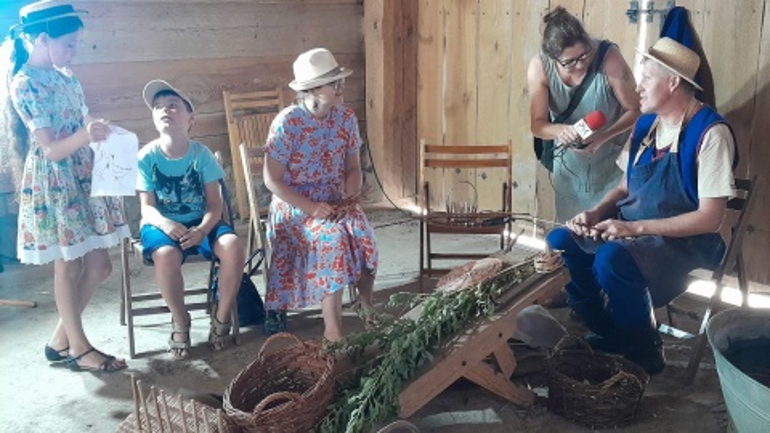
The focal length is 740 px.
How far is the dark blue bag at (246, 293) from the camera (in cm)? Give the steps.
Edges: (260, 257), (260, 325)
Actual size ≈ 33.9 cm
Size in pixels = 325 - 257 = 68 px
Depth = focal length × actual size / size in pixels = 740 × 33.9 / 68 = 368.9 cm
